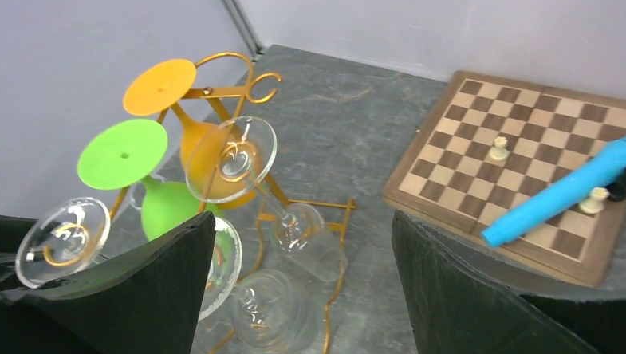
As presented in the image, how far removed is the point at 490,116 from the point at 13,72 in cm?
80.6

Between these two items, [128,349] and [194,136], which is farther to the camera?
[194,136]

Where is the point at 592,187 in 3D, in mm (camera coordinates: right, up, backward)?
(344, -13, -429)

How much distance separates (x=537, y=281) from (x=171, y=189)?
1.041ft

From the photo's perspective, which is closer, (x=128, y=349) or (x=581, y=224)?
(x=128, y=349)

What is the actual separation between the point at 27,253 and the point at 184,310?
21.0 centimetres

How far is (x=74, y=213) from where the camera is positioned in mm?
253

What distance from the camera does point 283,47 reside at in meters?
0.887

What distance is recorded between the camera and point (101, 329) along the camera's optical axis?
0.217ft

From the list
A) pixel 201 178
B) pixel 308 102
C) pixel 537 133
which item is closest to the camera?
pixel 201 178

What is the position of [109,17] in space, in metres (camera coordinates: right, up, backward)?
(-0.398, 0.311, -0.659)

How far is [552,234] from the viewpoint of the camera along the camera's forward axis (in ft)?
1.456

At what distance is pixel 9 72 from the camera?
570mm

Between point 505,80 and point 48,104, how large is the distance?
2.709 ft

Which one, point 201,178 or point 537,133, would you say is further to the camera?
point 537,133

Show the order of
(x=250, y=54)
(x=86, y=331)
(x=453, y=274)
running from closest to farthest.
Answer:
1. (x=86, y=331)
2. (x=453, y=274)
3. (x=250, y=54)

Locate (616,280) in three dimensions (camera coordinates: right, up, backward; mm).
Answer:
(365, -124, -419)

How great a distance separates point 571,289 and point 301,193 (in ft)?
1.848

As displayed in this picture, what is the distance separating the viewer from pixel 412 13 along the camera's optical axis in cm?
60.4

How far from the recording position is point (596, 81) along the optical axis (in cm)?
52.0

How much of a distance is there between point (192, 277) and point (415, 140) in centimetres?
51.9

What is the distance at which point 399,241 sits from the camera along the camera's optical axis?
0.138 meters

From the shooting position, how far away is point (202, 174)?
0.252m
